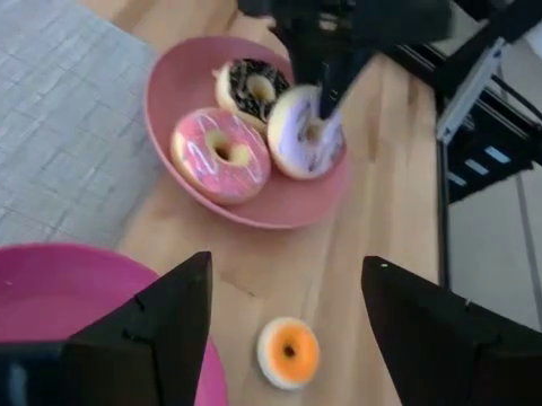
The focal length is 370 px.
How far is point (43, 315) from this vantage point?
224 mm

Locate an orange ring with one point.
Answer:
(289, 351)

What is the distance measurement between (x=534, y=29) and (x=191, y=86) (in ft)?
1.61

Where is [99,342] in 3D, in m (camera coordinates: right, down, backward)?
(-0.027, 0.022, -0.056)

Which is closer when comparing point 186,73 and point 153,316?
point 153,316

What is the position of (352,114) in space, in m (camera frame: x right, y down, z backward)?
(0.109, -0.118, -0.493)

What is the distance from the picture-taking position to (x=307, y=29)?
0.28 meters

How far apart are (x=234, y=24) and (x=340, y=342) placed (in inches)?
14.88

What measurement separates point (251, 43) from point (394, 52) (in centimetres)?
30.0

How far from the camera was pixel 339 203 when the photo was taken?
40.3cm

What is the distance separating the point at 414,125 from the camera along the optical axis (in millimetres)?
559

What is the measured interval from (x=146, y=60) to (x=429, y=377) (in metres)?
0.38

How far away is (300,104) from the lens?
1.042 feet

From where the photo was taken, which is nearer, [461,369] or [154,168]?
[461,369]

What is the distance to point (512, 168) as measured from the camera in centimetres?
67.3

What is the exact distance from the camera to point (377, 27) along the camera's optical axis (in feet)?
0.84

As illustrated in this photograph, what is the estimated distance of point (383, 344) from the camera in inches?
3.71

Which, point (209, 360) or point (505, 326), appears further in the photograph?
point (209, 360)
